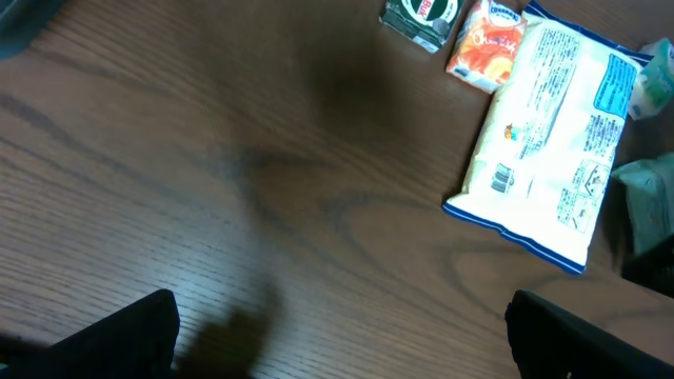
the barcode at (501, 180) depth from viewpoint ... 295 millimetres
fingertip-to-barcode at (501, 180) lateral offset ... 141 millimetres to the right
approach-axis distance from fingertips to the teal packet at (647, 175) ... 243 millimetres
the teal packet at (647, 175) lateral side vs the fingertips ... right
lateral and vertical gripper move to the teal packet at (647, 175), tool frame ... 311 millimetres to the right, then 64 millimetres down
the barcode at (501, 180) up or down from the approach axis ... down
